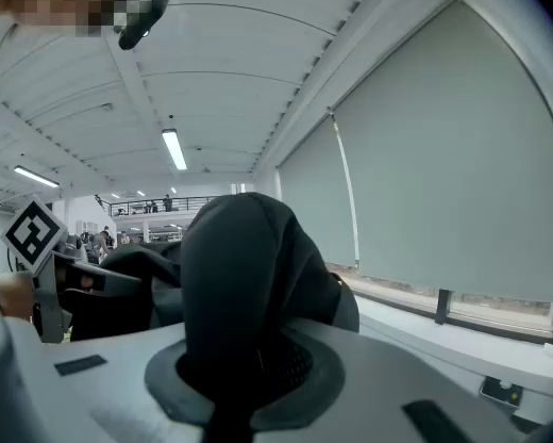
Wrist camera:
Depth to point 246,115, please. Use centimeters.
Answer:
211.2
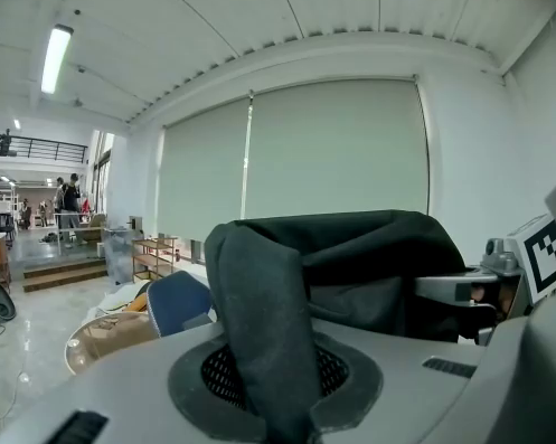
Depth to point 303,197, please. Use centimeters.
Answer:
156.6
